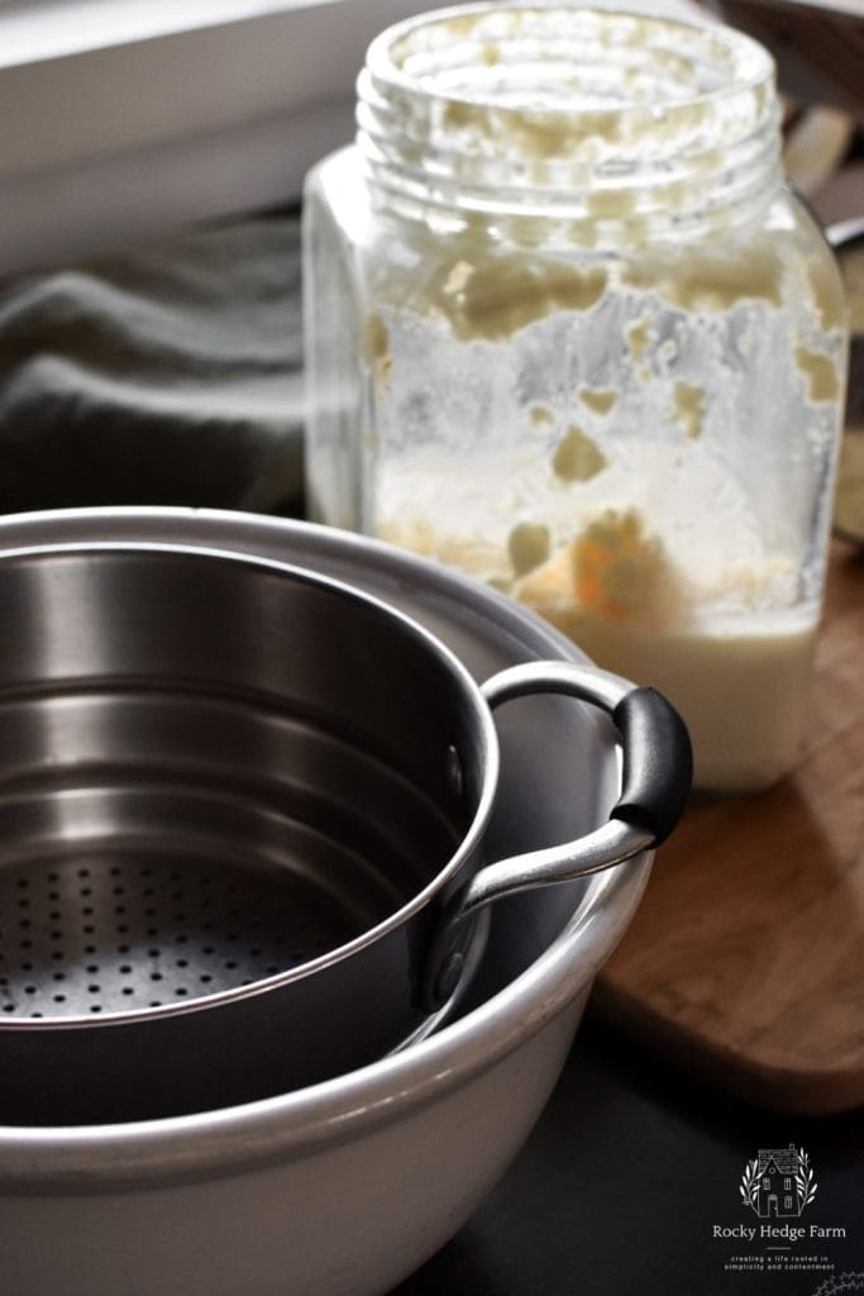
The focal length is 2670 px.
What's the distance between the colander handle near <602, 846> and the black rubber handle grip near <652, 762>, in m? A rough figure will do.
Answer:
Approximately 0.04 m.
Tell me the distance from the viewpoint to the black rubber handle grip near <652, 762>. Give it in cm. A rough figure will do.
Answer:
The black rubber handle grip near <652, 762> sits about 88 cm away.
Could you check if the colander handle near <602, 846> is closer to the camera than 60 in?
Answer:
yes
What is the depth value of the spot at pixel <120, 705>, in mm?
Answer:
About 1072 mm from the camera.
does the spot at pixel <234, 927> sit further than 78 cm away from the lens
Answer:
yes
